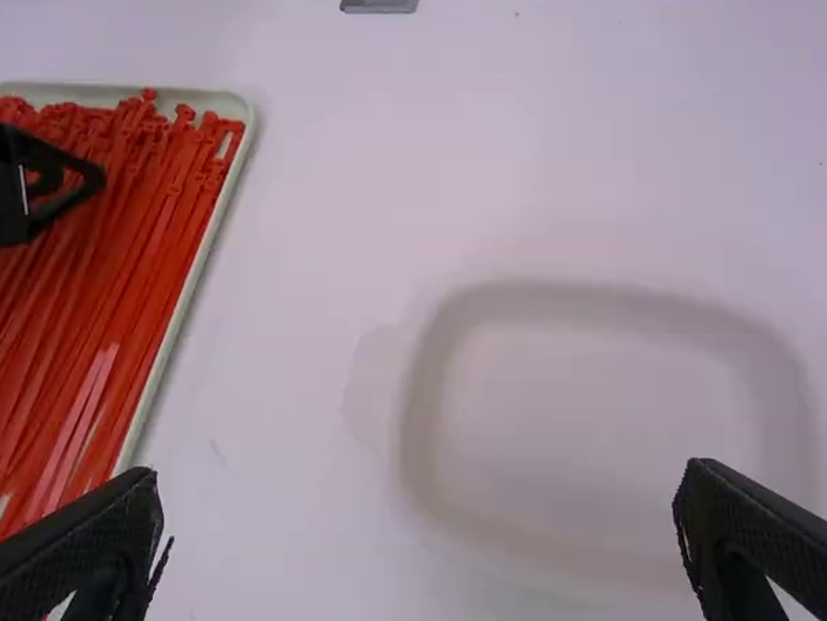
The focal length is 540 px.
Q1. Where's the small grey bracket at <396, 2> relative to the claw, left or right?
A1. left

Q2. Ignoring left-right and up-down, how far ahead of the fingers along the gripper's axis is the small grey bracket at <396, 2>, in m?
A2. 0.423

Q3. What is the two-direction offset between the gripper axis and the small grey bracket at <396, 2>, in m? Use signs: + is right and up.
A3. [-0.020, 0.098]

